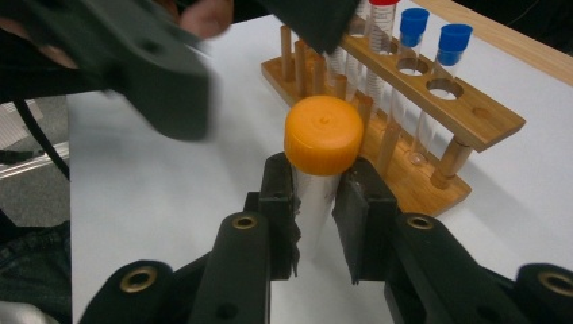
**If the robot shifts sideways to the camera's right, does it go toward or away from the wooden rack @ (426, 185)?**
toward

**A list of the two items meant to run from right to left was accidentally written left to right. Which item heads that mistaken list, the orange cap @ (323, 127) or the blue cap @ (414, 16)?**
the orange cap

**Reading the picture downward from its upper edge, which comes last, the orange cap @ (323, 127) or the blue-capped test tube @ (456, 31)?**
the orange cap

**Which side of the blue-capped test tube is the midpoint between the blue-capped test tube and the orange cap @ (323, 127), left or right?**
left

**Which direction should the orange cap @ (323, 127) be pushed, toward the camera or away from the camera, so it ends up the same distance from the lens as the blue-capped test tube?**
away from the camera

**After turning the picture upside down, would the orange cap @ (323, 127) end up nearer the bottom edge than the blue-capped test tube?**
no

